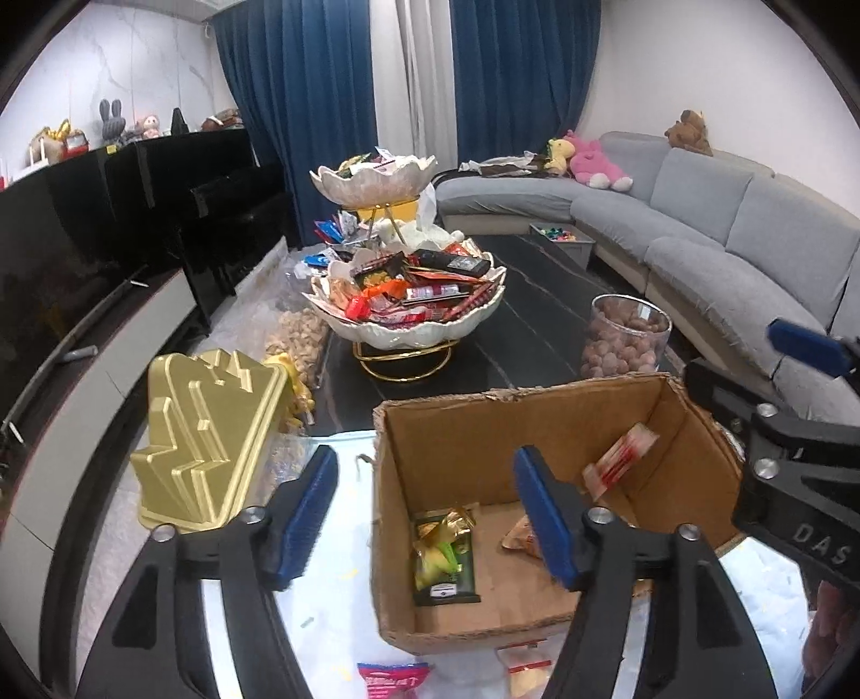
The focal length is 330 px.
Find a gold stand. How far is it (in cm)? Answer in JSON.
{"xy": [446, 346], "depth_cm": 41.2}
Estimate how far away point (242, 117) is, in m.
1.704
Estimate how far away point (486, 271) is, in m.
0.449
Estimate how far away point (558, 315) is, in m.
0.572
